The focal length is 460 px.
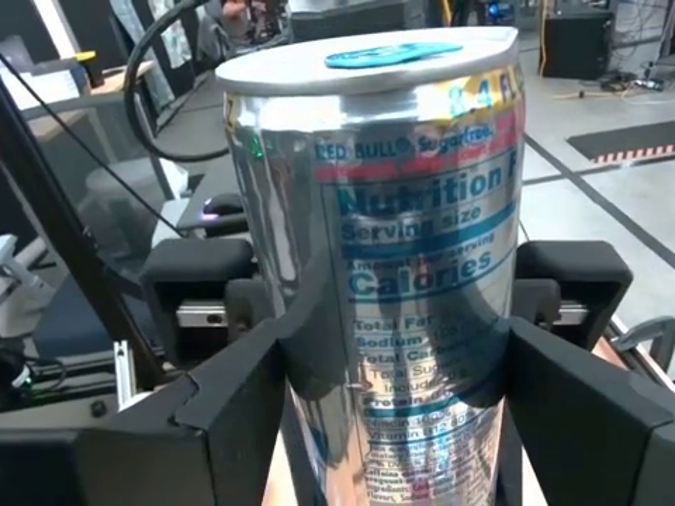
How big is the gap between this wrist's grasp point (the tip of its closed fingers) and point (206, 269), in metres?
0.088

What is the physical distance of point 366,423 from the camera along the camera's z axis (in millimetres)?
88

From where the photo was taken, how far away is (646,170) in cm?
289.8

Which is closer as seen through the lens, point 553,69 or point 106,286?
point 106,286

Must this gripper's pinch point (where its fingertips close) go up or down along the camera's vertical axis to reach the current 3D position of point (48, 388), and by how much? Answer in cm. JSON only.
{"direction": "down", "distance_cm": 21.4}

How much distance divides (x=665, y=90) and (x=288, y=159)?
523.2 cm

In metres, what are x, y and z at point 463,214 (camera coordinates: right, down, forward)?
(0.020, -0.006, 0.071)

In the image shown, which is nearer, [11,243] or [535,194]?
[11,243]

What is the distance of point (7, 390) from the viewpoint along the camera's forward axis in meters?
0.766

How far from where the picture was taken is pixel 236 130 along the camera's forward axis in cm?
7.4

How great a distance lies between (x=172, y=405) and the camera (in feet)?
0.213

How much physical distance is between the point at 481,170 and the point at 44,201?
0.642 m

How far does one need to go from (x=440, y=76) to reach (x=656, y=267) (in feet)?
8.252

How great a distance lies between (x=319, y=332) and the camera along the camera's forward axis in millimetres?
82

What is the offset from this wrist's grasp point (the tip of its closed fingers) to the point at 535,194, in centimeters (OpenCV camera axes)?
(125.9, -39.5, 277.2)

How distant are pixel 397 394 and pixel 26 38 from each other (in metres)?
3.597

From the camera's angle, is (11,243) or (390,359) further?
(11,243)

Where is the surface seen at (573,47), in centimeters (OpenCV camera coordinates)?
(247.9, -216.7, 467.1)

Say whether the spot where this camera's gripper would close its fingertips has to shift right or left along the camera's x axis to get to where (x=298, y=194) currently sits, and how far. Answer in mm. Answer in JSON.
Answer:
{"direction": "left", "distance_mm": 21}

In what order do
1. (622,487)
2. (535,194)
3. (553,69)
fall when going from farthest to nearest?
(553,69)
(535,194)
(622,487)

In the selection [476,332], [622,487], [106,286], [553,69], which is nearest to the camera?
[622,487]

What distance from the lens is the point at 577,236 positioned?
2402 mm

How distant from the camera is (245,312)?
0.166 metres

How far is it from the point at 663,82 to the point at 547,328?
535.6 centimetres

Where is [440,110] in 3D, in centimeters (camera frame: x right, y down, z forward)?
(1.5, -2.0, 6.4)

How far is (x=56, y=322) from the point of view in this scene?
56.03 inches
